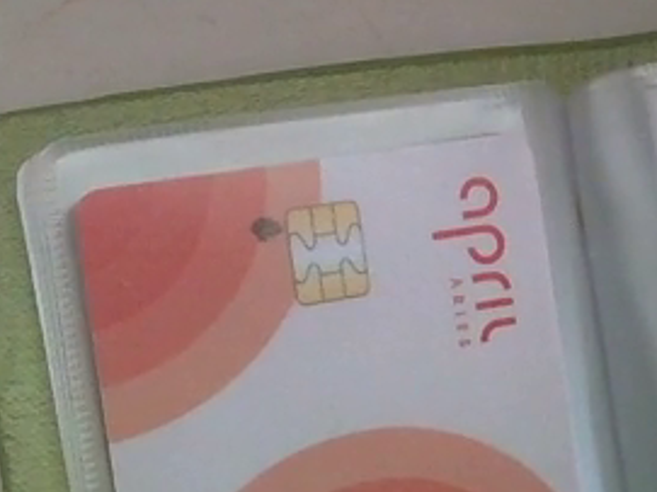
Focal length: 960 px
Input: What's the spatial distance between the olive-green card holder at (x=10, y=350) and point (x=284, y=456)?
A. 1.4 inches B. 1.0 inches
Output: A.
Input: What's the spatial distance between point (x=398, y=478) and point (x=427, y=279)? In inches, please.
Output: 0.9 inches
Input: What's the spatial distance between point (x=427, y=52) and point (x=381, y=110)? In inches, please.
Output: 0.6 inches
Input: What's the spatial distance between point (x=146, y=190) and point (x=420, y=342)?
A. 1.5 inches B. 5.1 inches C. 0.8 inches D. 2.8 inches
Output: A.
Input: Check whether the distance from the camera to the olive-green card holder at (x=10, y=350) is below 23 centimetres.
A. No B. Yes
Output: B.
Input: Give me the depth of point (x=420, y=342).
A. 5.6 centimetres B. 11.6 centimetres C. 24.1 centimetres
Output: B.
